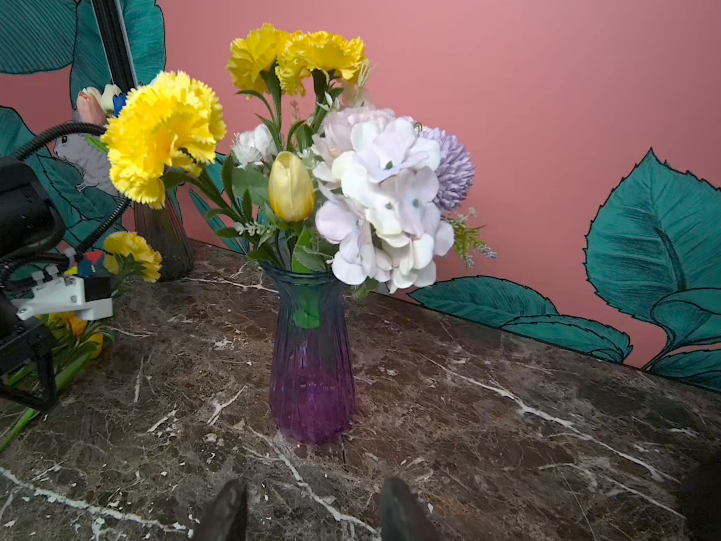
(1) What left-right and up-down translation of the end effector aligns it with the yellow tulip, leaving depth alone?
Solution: 1.4 centimetres left, 4.3 centimetres up.
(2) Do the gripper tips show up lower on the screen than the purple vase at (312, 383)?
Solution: Yes.
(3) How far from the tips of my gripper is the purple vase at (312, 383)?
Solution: 27.6 centimetres.
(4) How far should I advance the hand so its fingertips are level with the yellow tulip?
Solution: 17.7 centimetres.
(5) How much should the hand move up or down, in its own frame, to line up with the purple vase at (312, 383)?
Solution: 15.6 centimetres down.
